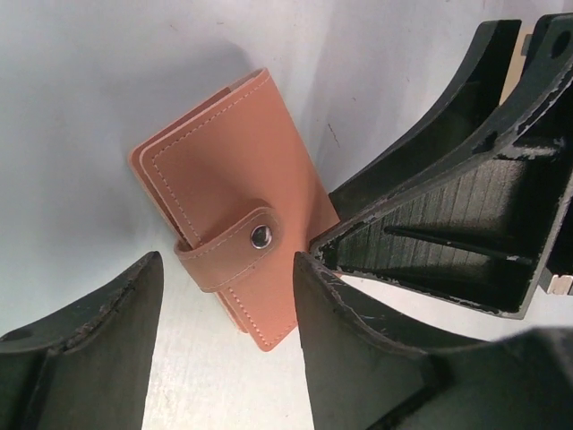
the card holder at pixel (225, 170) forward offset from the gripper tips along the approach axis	2.7 cm
